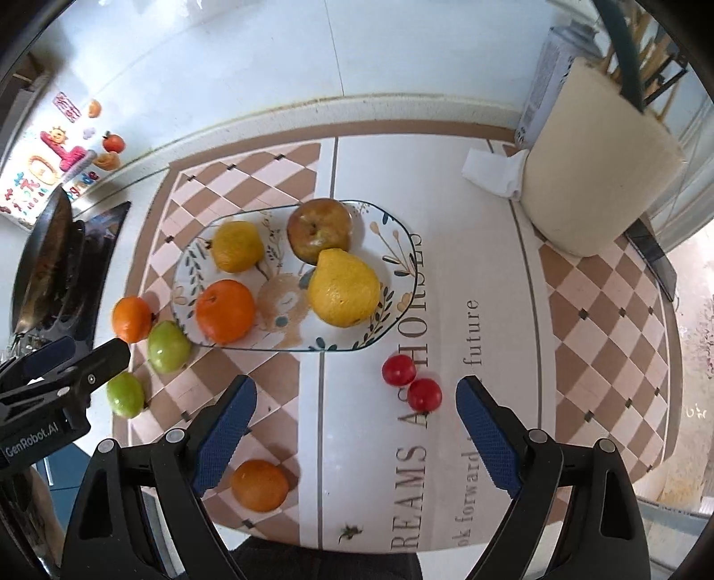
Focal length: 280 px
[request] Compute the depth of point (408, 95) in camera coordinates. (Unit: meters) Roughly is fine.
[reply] 0.31 meters
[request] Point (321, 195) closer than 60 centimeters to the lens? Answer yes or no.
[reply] Yes
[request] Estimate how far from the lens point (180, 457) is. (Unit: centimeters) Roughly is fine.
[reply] 6 centimeters
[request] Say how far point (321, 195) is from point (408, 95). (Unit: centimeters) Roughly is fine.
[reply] 21 centimeters
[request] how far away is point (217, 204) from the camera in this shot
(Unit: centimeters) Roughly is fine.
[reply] 34 centimeters
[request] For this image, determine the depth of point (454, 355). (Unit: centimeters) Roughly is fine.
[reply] 25 centimeters
